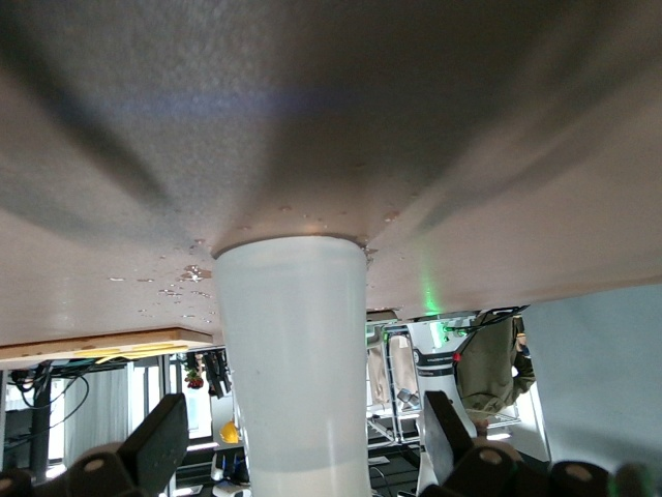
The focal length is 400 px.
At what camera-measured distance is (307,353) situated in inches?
6.17

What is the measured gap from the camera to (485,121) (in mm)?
87

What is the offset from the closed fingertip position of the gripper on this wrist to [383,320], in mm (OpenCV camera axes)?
(96, 61, 523)

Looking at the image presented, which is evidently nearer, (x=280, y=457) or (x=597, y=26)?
(x=597, y=26)

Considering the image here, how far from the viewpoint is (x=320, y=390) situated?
15.7cm

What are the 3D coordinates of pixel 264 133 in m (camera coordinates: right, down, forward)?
(-0.014, -0.024, 0.082)

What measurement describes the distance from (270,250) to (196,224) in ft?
0.11

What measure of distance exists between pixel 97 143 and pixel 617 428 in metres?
2.05

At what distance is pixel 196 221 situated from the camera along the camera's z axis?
0.13 m

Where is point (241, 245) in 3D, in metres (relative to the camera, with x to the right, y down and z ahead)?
(-0.038, -0.002, 0.164)

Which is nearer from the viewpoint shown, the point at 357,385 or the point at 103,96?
the point at 103,96

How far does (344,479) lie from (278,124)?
141 millimetres

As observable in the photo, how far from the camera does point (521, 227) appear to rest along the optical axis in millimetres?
191

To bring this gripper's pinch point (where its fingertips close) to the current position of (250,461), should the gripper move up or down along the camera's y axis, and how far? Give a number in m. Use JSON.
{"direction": "down", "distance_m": 0.031}

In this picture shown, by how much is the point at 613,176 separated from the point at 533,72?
0.09m

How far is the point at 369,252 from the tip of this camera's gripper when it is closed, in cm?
7.9

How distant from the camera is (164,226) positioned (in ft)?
0.43

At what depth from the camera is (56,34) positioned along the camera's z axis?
51 millimetres

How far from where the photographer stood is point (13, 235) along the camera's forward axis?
0.12 metres

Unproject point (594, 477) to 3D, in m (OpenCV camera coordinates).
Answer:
(0.060, 0.053, 0.092)

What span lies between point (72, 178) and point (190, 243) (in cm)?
6.6

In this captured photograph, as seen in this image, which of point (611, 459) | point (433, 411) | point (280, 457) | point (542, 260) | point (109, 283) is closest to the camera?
point (433, 411)

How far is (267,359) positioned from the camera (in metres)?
0.16

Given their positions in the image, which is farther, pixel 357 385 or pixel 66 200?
pixel 357 385

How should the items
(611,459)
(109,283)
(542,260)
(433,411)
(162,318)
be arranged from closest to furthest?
(433,411)
(109,283)
(542,260)
(162,318)
(611,459)

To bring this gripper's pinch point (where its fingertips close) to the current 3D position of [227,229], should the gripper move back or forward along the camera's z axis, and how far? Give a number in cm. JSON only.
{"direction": "back", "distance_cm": 2.2}

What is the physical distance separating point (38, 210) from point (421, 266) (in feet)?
0.72
